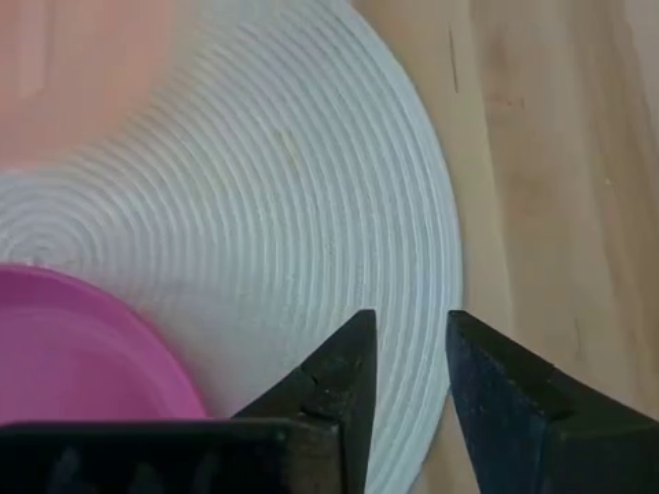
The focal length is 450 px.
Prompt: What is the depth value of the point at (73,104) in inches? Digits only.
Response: 8.6

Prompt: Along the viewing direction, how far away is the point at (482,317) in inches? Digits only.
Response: 7.2

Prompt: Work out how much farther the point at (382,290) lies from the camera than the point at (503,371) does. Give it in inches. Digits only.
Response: 4.7

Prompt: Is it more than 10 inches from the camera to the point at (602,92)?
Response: No

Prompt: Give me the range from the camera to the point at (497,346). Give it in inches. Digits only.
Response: 3.2

